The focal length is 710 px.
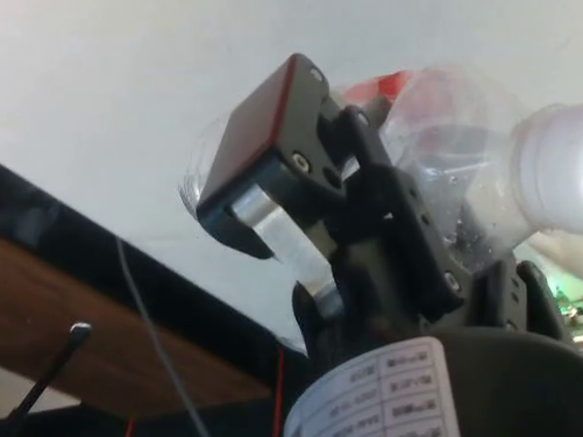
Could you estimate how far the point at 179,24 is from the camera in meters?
0.56

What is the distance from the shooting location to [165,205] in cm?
77.3

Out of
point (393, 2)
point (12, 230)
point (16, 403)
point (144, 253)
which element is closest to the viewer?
point (393, 2)

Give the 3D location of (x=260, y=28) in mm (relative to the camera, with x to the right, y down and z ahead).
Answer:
(-24, -148, 559)

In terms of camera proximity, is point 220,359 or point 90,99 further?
point 220,359

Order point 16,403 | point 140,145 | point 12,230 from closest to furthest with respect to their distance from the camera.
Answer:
point 140,145
point 12,230
point 16,403

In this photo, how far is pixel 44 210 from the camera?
90.6cm

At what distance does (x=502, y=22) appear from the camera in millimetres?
536

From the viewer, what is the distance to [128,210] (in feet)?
2.59

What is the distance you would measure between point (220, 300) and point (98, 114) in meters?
0.37

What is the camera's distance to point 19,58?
0.61 m

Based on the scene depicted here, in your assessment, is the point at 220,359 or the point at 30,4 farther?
the point at 220,359

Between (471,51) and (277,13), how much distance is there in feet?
0.51

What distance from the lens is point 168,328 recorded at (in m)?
1.16

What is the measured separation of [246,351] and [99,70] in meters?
0.81

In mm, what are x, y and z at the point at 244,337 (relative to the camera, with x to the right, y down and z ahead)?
(-88, 226, 1337)

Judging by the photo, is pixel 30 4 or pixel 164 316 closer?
pixel 30 4

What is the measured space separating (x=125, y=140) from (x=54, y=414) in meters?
1.10

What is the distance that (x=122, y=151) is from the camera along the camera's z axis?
0.70 metres

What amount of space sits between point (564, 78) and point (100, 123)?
0.41m

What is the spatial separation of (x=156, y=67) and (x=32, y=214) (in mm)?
402

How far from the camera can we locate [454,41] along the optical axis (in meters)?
0.55

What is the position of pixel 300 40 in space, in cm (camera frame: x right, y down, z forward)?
(0.7, -14.1, 56.6)
